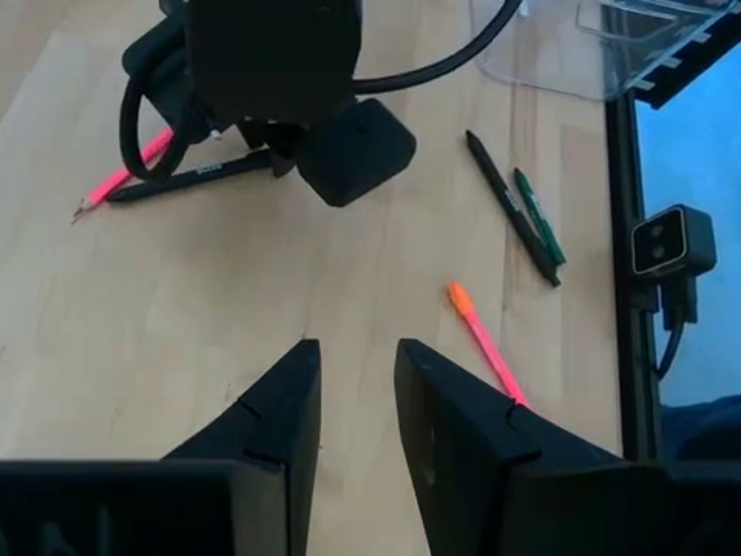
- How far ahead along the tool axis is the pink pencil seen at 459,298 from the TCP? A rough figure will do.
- roughly 0.23 meters
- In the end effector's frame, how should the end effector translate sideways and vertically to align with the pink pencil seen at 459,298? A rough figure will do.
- 0.09 meters right and 0.08 meters down
